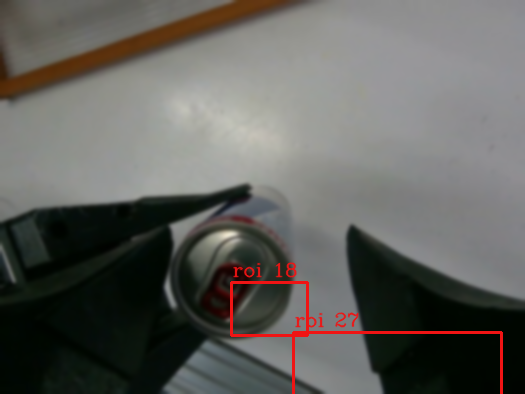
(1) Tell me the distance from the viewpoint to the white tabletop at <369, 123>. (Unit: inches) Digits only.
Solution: 16
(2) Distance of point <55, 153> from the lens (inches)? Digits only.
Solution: 18
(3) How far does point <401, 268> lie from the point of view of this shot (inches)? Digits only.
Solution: 4
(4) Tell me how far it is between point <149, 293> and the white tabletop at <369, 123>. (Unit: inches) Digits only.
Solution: 14
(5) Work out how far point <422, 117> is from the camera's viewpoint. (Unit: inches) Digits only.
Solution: 16
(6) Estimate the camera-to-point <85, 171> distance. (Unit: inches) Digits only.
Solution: 18
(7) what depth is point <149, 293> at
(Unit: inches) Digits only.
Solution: 5
